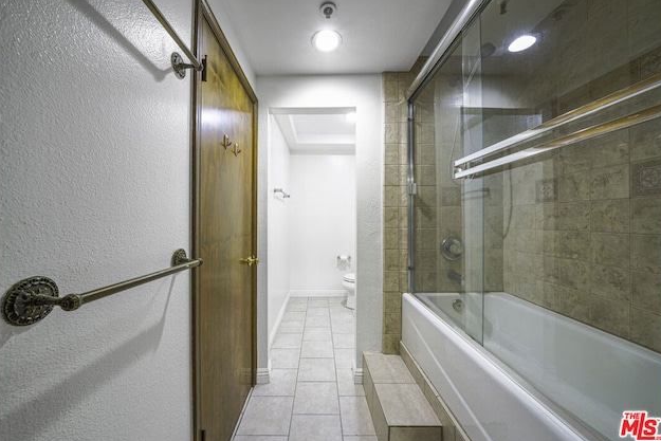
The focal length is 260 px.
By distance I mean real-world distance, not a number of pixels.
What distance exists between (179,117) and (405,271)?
5.31 ft

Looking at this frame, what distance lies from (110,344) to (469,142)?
1.67m

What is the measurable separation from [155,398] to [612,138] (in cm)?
218

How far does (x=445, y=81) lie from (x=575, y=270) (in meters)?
1.33

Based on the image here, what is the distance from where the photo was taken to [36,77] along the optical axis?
0.44 m

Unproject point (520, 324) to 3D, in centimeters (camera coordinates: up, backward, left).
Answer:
(-58, -145, -106)

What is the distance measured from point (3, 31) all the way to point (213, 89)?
0.82 metres

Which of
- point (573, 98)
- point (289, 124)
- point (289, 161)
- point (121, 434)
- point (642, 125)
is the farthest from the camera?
point (289, 161)

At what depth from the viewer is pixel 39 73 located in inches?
17.4

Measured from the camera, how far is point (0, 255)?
389 mm

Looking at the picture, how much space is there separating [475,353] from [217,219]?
4.05 feet

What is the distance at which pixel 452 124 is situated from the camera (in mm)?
1585

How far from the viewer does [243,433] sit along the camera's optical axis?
1440mm

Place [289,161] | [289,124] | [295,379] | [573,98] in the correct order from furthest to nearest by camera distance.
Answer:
1. [289,161]
2. [289,124]
3. [295,379]
4. [573,98]

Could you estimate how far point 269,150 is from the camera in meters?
1.91

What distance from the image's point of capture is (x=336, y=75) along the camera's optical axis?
1918 millimetres

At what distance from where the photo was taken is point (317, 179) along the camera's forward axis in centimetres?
386

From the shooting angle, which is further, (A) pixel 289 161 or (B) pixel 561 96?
(A) pixel 289 161

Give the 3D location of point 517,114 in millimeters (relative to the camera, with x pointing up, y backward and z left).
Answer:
(633, -1562, -1122)

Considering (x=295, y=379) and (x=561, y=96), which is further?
(x=295, y=379)

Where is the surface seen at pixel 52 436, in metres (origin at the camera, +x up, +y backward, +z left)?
(-0.38, -0.46, 0.48)

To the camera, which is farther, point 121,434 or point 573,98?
point 573,98

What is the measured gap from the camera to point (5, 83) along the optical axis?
0.39 metres
